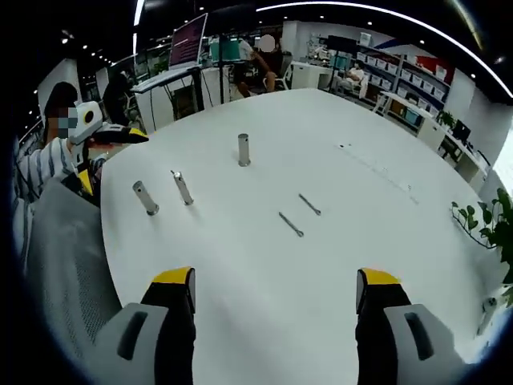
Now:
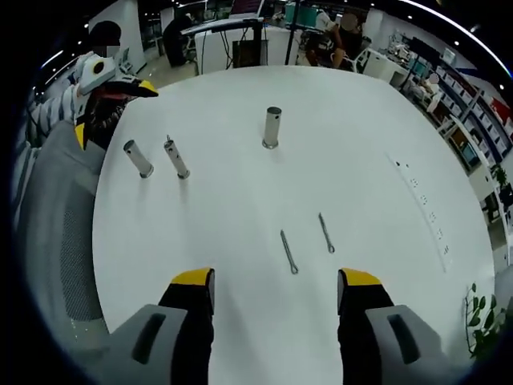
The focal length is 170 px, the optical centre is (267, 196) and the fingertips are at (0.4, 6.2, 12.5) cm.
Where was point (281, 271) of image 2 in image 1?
[291, 238]
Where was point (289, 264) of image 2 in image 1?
[295, 232]
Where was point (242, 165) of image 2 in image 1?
[231, 182]
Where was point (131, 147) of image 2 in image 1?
[141, 186]
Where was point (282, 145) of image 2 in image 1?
[254, 161]
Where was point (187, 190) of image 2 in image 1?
[197, 212]
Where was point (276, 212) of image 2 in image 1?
[270, 204]
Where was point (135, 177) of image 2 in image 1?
[144, 216]
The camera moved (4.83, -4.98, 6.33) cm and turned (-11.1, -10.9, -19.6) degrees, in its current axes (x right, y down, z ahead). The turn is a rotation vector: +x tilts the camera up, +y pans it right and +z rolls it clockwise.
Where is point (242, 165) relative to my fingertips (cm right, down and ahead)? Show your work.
Match in image 1: (231, 182)
Lens distortion: small
With the camera's turn undone = (231, 182) rotated by (11.1, 10.9, 19.6) degrees = (275, 143)
Parallax in x = 275 - 242 = 33 px
Pixels from centre = 275 - 267 = 8 px
Depth = (focal length × move right - pixels from centre × move ahead) / parallax = (170 × 4.83 - 8 × 6.33) / 33 = (821.1 - 50.64) / 33 = 770.46 / 33 = 23.3 cm
Right of the camera = (x - centre x) × depth / focal length = (242 - 267) × 23.3 / 170 = -3.4 cm
Down from the camera = (y - centre y) × depth / focal length = (165 - 196) × 23.3 / 170 = -4.2 cm
From the fingertips = (right, down, depth) - fingertips = (-3.4, -4.2, 23.3) - (0.4, 6.2, 12.5) = (-3.8, -10.4, 10.8) cm
Between the fingers? no
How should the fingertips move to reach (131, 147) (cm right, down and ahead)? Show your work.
Match in image 1: (141, 186)
Lens distortion: too large to triangulate
Depth by eye ≈ 16.1 cm
Right of the camera ≈ -17.6 cm
Down from the camera ≈ -6.2 cm
From the fingertips = (right, down, depth) - fingertips = (-17.6, -6.2, 16.1) - (0.4, 6.2, 12.5) = (-18.0, -12.4, 3.6) cm
Between the fingers? no
